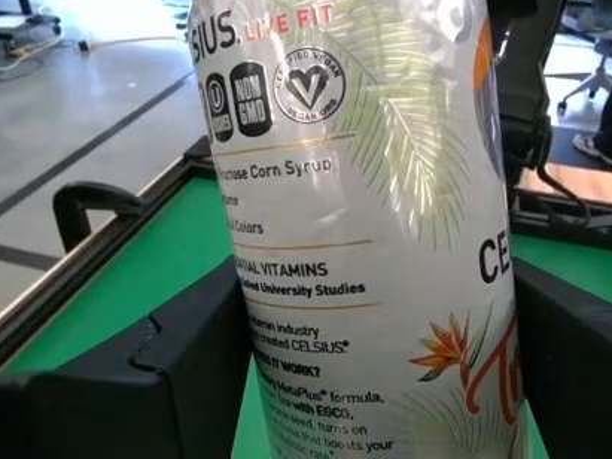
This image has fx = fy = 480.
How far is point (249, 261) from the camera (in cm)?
8.5
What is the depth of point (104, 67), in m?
3.391
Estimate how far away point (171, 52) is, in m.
3.702
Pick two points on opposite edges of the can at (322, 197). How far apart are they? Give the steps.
Physical size ≈ 5.1 cm
Opposite edges: (224, 207), (504, 181)
Apparent size = √((504 − 224)² + (207 − 181)²) = 281 px
